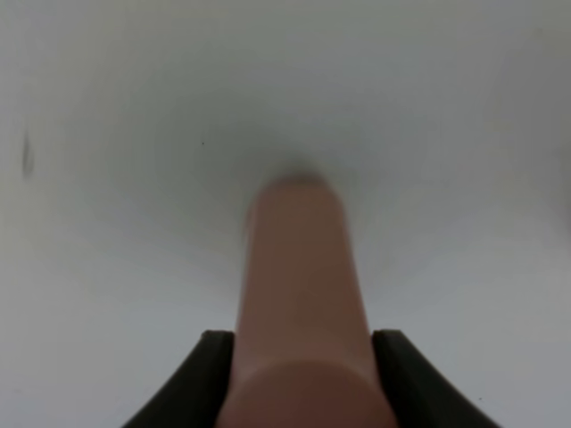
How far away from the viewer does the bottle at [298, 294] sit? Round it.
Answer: 11 centimetres
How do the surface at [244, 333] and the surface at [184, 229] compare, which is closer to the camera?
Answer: the surface at [244, 333]
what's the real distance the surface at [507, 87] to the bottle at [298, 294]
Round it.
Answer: 9 centimetres
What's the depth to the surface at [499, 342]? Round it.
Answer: 19 centimetres
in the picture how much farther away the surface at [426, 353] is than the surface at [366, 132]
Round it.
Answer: 4 centimetres
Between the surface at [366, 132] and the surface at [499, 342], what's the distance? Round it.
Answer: 9 centimetres
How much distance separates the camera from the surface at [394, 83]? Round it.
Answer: 15 centimetres
